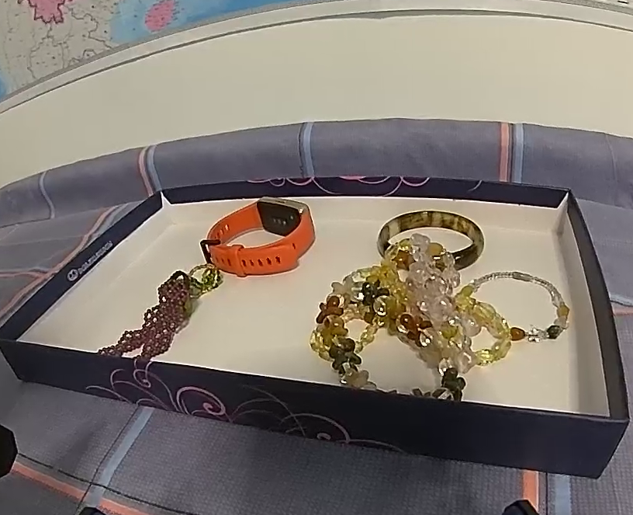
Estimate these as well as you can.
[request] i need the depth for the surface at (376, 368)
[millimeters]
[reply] ~196 mm.
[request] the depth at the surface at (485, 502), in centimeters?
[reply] ~13.3 cm.
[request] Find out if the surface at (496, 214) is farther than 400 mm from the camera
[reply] No.
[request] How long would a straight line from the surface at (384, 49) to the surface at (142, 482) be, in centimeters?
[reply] ~35.2 cm.
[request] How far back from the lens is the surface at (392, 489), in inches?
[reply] ~5.7 in.
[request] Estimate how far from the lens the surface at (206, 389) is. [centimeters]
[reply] ~17.1 cm.
